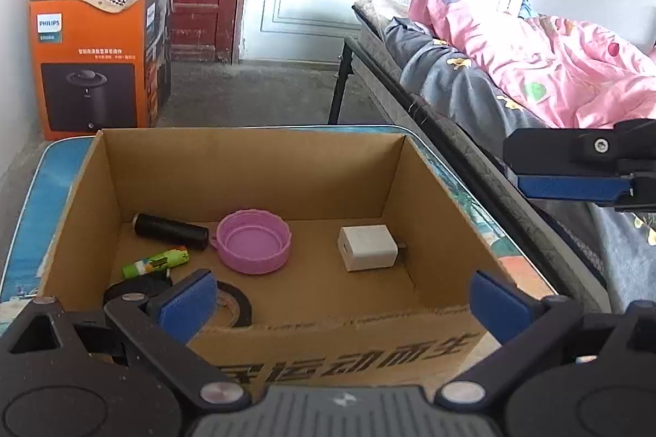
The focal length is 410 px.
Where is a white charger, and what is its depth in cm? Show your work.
Position in the image: (365, 245)
Edge pixels: (365, 225), (370, 268)
Apparent size = sqrt((370 - 365)^2 + (268 - 225)^2) = 43 px
Physical size ≈ 4.4 cm
Distance from the camera = focal length * physical size / apparent size = 410 * 4.4 / 43 = 42.0 cm
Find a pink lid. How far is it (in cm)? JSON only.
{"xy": [252, 240], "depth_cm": 40.4}
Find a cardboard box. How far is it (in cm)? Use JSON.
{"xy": [100, 67], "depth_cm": 114.6}
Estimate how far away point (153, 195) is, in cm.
38.9
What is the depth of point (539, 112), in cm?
77.4
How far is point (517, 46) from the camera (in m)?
0.95
